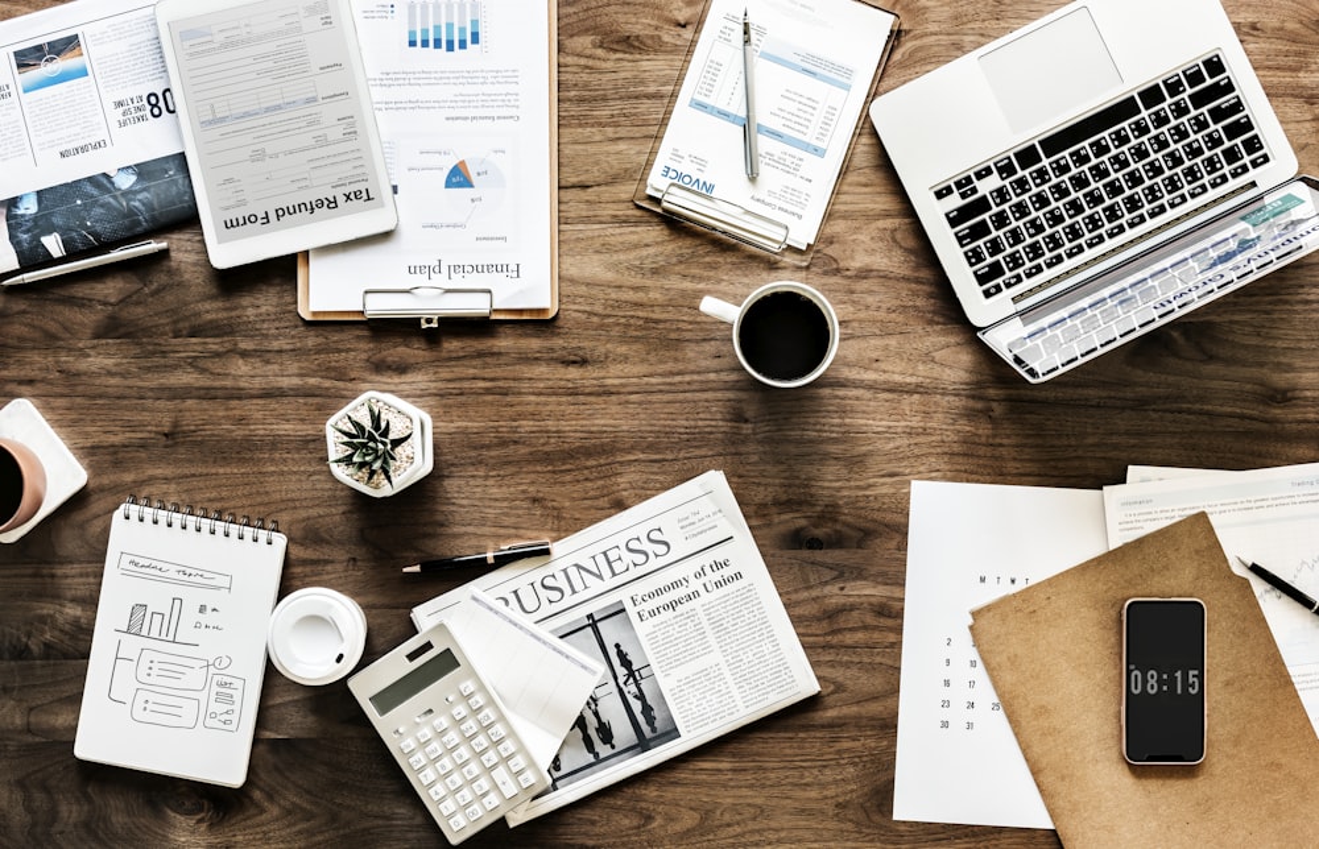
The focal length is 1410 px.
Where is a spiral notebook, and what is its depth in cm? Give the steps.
Pixel: (180, 642)
Edges: (158, 771), (201, 510)
Apparent size = √((201 - 158)² + (771 - 510)²) = 265 px
Physical size ≈ 23.4 cm
Distance from the camera = focal length × physical size / apparent size = 1410 × 23.4 / 265 = 124.5 cm
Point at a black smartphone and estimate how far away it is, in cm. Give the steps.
Pixel: (1164, 680)
Edges: (1164, 599), (1164, 762)
Apparent size = 762 - 599 = 163 px
Physical size ≈ 14.2 cm
Distance from the camera = focal length × physical size / apparent size = 1410 × 14.2 / 163 = 122.8 cm
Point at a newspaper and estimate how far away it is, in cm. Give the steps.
Pixel: (654, 634)
Edges: (508, 816), (753, 543)
Apparent size = √((753 - 508)² + (816 - 543)²) = 367 px
Physical size ≈ 32.4 cm
Distance from the camera = focal length × physical size / apparent size = 1410 × 32.4 / 367 = 124.5 cm
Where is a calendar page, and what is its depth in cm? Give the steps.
Pixel: (946, 655)
Edges: (943, 821), (1001, 487)
Apparent size = √((1001 - 943)² + (821 - 487)²) = 339 px
Physical size ≈ 29.8 cm
Distance from the camera = focal length × physical size / apparent size = 1410 × 29.8 / 339 = 123.9 cm
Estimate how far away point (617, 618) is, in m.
1.250
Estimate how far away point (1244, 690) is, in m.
1.229
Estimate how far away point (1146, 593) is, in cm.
123.2
